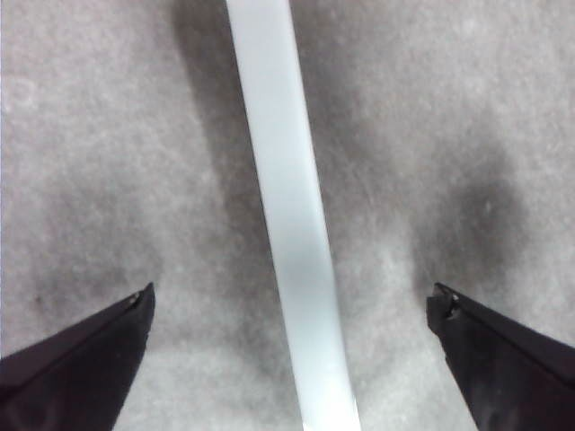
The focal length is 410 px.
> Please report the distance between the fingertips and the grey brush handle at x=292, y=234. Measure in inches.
0.9
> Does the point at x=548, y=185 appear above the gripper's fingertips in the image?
yes
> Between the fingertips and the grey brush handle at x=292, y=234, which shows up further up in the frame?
the grey brush handle at x=292, y=234
